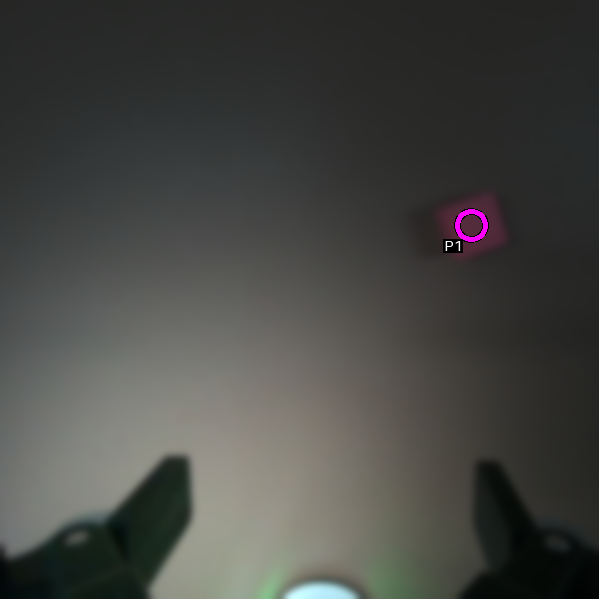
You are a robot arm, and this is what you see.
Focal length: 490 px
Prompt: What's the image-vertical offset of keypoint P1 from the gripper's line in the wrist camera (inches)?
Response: 4.6 in up

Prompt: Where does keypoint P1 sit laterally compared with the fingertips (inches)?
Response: 5.1 in to the right

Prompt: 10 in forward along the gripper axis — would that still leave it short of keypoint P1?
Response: yes

